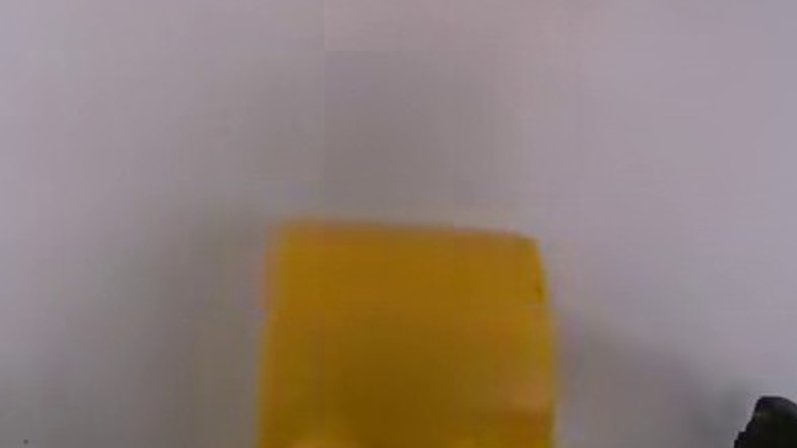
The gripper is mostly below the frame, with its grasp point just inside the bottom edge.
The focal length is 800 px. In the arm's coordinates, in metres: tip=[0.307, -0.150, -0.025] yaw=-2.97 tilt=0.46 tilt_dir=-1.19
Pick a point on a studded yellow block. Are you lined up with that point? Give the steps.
Studded yellow block: at (408, 424)
Spot straight below the gripper: (345, 442)
Gap right in the picture: about 0.008 m
Gap up in the picture: about 0.008 m
Picture right, in the arm's axes = (cos(yaw), sin(yaw)) = (cos(-2.97), sin(-2.97)) = (-0.985, -0.171)
Picture up, in the arm's axes = (-sin(yaw), cos(yaw)) = (0.171, -0.985)
Move = gap right * picture right + gap up * picture up = 0.008 * (-0.985, -0.171) + 0.008 * (0.171, -0.985) = (-0.007, -0.009) m
Goal = tip + move = (0.307, -0.150) + (-0.007, -0.009) = (0.300, -0.159) m
Distance to move = sqrt((-0.007)^2 + (-0.009)^2) = 0.011 m
Lined up (within 0.02 m)? 0.011 < 0.02, so yes
